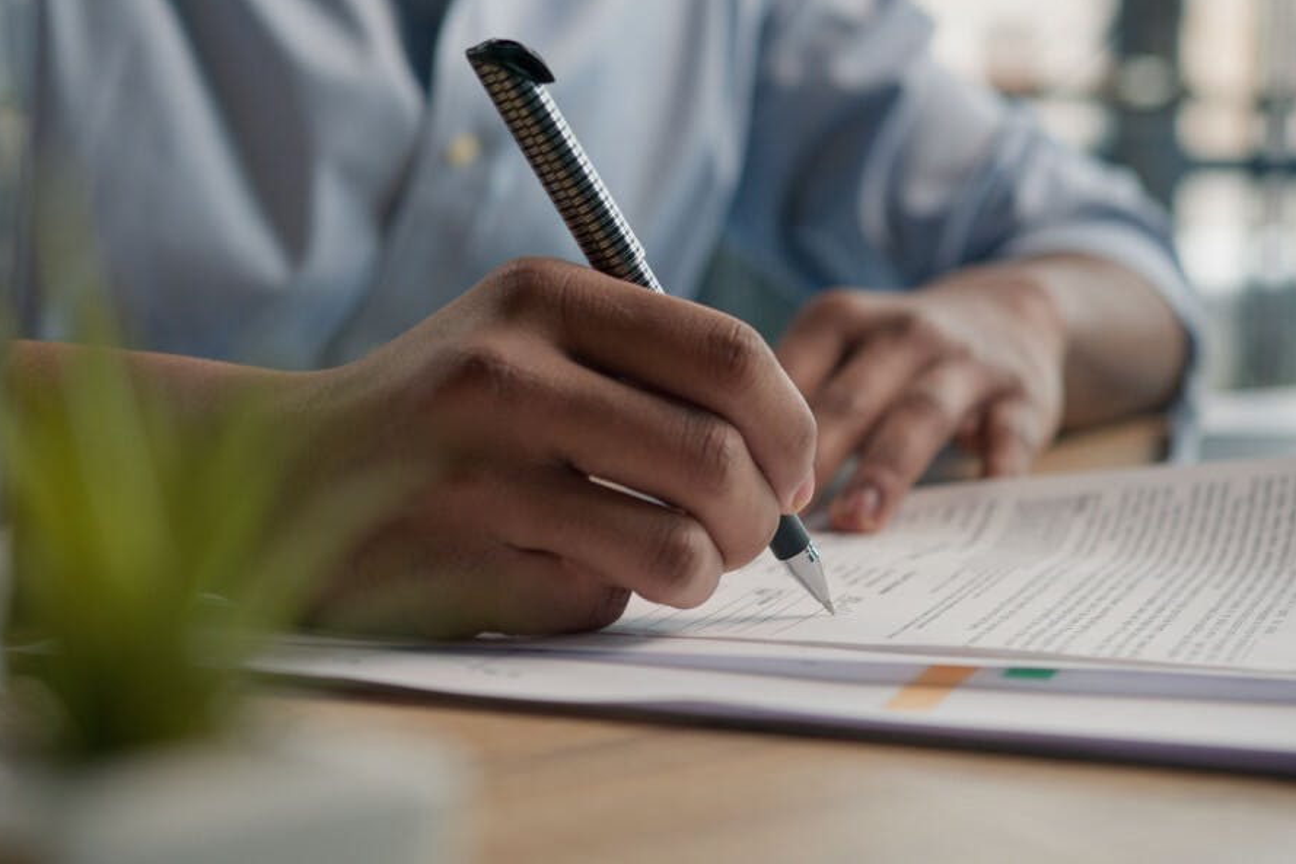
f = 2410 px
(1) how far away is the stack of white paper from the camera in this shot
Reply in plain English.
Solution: Maybe 50.6 centimetres.
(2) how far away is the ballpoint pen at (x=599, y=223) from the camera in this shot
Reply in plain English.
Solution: Maybe 54.9 centimetres.
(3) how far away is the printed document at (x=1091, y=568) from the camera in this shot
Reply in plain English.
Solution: Maybe 58.6 centimetres.
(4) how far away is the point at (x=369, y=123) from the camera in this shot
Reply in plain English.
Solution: Maybe 78.5 centimetres.
